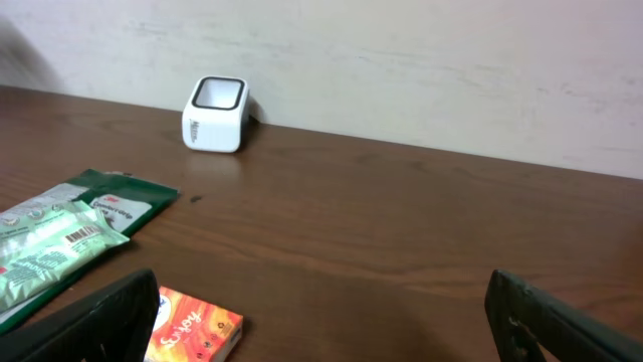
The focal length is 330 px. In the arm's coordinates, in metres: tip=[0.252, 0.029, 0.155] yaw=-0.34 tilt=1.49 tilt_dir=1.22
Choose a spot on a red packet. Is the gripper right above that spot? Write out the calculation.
Red packet: at (197, 328)
Where the gripper would land: below the picture
Error right in the picture ≈ -0.076 m
Error up in the picture ≈ 0.077 m
Picture right, in the arm's axes = (cos(yaw), sin(yaw)) = (cos(-0.34), sin(-0.34)) = (0.943, -0.333)
Picture up, in the arm's axes = (-sin(yaw), cos(yaw)) = (0.333, 0.943)
Move = error right × picture right + error up × picture up = -0.076 × (0.943, -0.333) + 0.077 × (0.333, 0.943) = (-0.046, 0.098) m
New position = tip + move = (0.252, 0.029) + (-0.046, 0.098) = (0.206, 0.127) m
Length of the move = √((-0.046)² + 0.098²) = 0.108 m
Lined up (within 0.02 m)? 0.108 ≥ 0.02, so no
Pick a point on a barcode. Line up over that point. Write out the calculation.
Barcode: at (90, 230)
Where the gripper would land: below the picture
Error right in the picture ≈ -0.201 m
Error up in the picture ≈ 0.167 m
Picture right, in the arm's axes = (cos(yaw), sin(yaw)) = (cos(-0.34), sin(-0.34)) = (0.943, -0.333)
Picture up, in the arm's axes = (-sin(yaw), cos(yaw)) = (0.333, 0.943)
Move = error right × picture right + error up × picture up = -0.201 × (0.943, -0.333) + 0.167 × (0.333, 0.943) = (-0.134, 0.224) m
New position = tip + move = (0.252, 0.029) + (-0.134, 0.224) = (0.118, 0.253) m
Length of the move = √((-0.134)² + 0.224²) = 0.261 m
Lined up to begin with (within 0.02 m)? 0.261 ≥ 0.02, so no
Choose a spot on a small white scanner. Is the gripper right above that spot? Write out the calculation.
Small white scanner: at (215, 112)
Where the gripper would land: below the picture
Error right in the picture ≈ -0.150 m
Error up in the picture ≈ 0.403 m
Picture right, in the arm's axes = (cos(yaw), sin(yaw)) = (cos(-0.34), sin(-0.34)) = (0.943, -0.333)
Picture up, in the arm's axes = (-sin(yaw), cos(yaw)) = (0.333, 0.943)
Move = error right × picture right + error up × picture up = -0.150 × (0.943, -0.333) + 0.403 × (0.333, 0.943) = (-0.007, 0.430) m
New position = tip + move = (0.252, 0.029) + (-0.007, 0.430) = (0.245, 0.459) m
Length of the move = √((-0.007)² + 0.430²) = 0.430 m
Lined up (within 0.02 m)? 0.430 ≥ 0.02, so no
